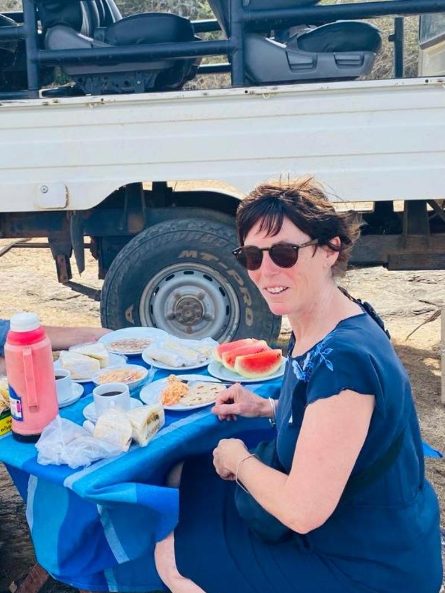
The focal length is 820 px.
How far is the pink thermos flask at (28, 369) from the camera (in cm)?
202.9
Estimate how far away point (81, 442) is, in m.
1.952
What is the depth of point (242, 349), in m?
2.488
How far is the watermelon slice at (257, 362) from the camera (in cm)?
240.2
